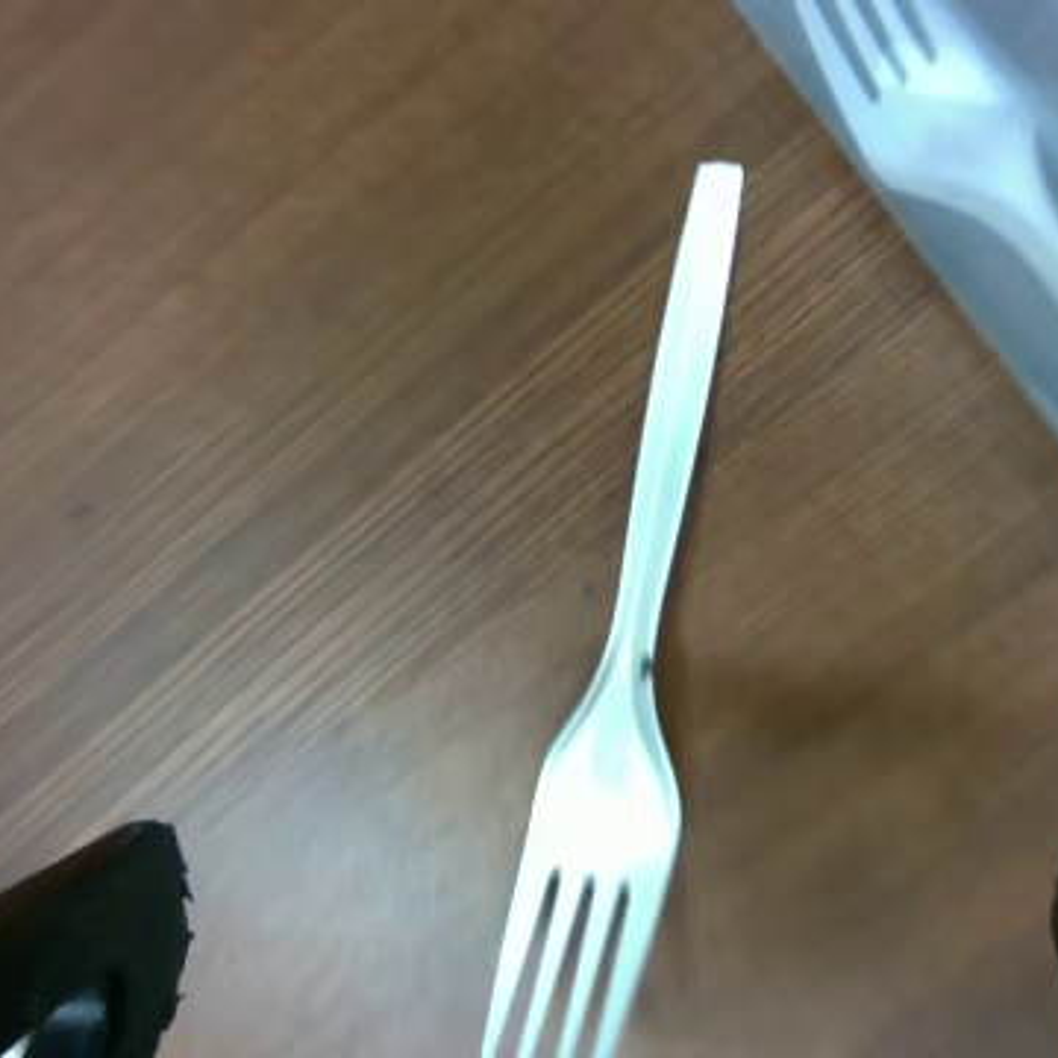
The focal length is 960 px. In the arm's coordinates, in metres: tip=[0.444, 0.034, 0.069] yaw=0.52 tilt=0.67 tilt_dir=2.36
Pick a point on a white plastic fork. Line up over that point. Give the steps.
White plastic fork: at (633, 677)
Going straight down, the gripper lands at: (707, 798)
Offset right in the image ≈ -0.014 m
Offset up in the image ≈ 0.022 m
Image right, in the arm's axes = (cos(yaw), sin(yaw)) = (cos(0.52), sin(0.52)) = (0.868, 0.497)
Image up, in the arm's axes = (-sin(yaw), cos(yaw)) = (-0.497, 0.868)
Move = offset right × image right + offset up × image up = -0.014 × (0.868, 0.497) + 0.022 × (-0.497, 0.868) = (-0.023, 0.012) m
Goal = tip + move = (0.444, 0.034) + (-0.023, 0.012) = (0.421, 0.046) m
Distance to move = √((-0.023)² + 0.012²) = 0.026 m
Lined up before moving (within 0.02 m)? 0.026 ≥ 0.02, so no
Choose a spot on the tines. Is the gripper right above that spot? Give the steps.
Tines: at (609, 953)
Going straight down, the gripper lands at: (707, 798)
Offset right in the image ≈ -0.018 m
Offset up in the image ≈ -0.027 m
Image right, in the arm's axes = (cos(yaw), sin(yaw)) = (cos(0.52), sin(0.52)) = (0.868, 0.497)
Image up, in the arm's axes = (-sin(yaw), cos(yaw)) = (-0.497, 0.868)
Move = offset right × image right + offset up × image up = -0.018 × (0.868, 0.497) + (-0.027) × (-0.497, 0.868) = (-0.002, -0.032) m
Goal = tip + move = (0.444, 0.034) + (-0.002, -0.032) = (0.442, 0.002) m
Distance to move = √((-0.002)² + (-0.032)²) = 0.032 m
Lined up (within 0.02 m)? 0.032 ≥ 0.02, so no
